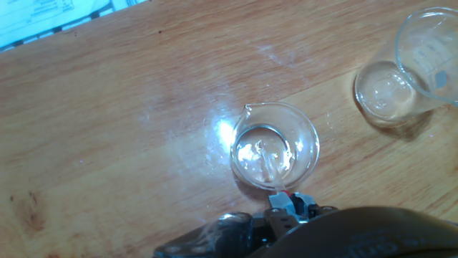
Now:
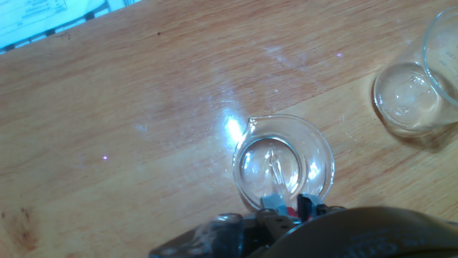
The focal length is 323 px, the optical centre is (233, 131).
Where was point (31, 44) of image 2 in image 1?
[38, 40]
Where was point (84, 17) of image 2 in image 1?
[90, 16]
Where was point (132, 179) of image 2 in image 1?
[135, 165]
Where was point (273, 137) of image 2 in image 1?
[265, 126]
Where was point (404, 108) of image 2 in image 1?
[382, 102]
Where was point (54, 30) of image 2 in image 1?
[60, 27]
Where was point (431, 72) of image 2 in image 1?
[406, 69]
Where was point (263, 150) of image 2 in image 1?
[256, 139]
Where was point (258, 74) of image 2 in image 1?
[251, 70]
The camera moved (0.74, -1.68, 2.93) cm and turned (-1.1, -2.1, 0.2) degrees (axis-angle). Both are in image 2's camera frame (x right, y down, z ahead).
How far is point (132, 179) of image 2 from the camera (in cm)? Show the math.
In image 1: (135, 165)
Lens distortion: small
With the camera's turn undone = (135, 165) rotated by (1.1, 2.1, -0.2) degrees = (148, 159)
Shift in y = 159 − 179 = -20 px
Pixels from centre = 159 − 131 = 28 px
Depth = (focal length × move down − pixels from centre × move ahead) / shift = (323 × (-1.68) − 28 × 2.93) / (-20) = (-542.64 − 82.04) / (-20) = -624.68 / (-20) = 31.2 cm
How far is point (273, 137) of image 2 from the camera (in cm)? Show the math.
In image 1: (265, 126)
Lens distortion: small
With the camera's turn undone = (265, 126) rotated by (1.1, 2.1, -0.2) degrees = (277, 120)
Shift in y = 120 − 137 = -17 px
Pixels from centre = 120 − 131 = -11 px
Depth = (focal length × move down − pixels from centre × move ahead) / shift = (323 × (-1.68) − (-11) × 2.93) / (-17) = (-542.64 − (-32.23)) / (-17) = -510.41 / (-17) = 30.0 cm
